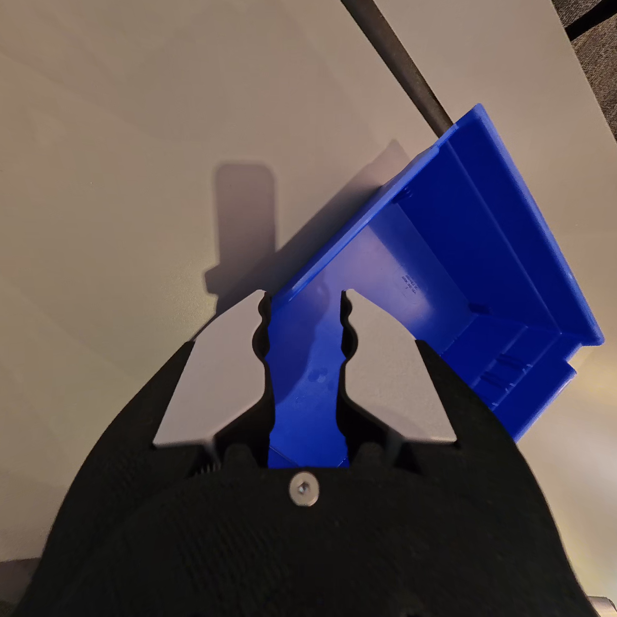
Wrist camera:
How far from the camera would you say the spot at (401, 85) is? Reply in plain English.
24 centimeters, roughly.
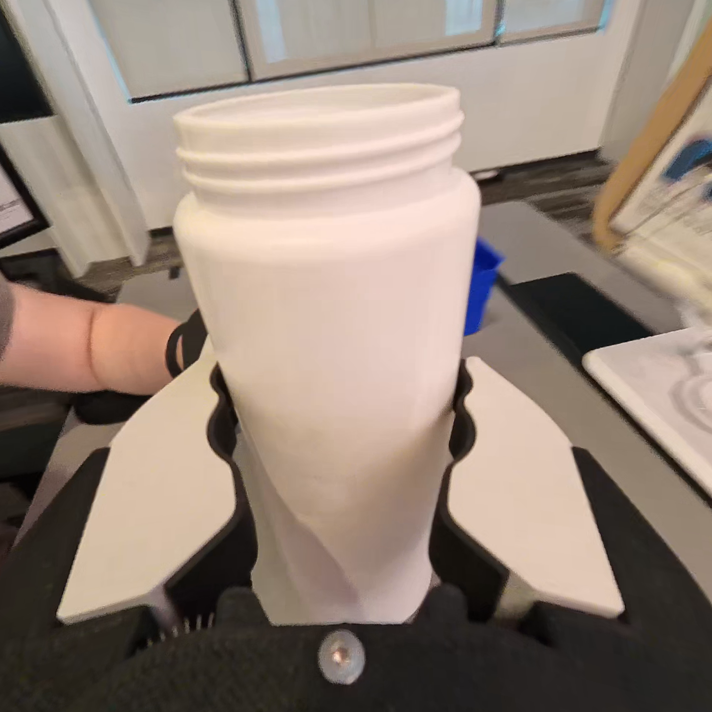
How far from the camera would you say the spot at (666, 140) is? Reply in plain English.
35 centimeters, roughly.
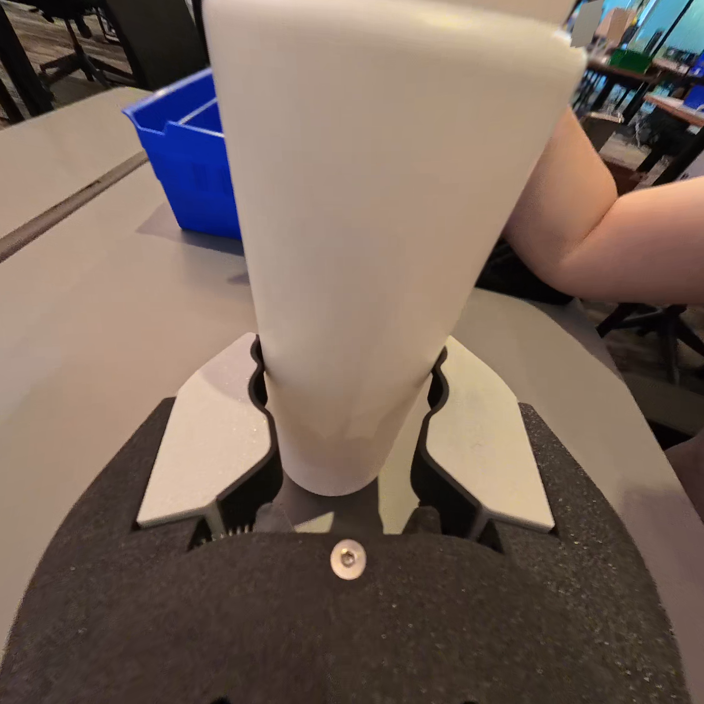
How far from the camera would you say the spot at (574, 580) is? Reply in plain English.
5 centimeters, roughly.
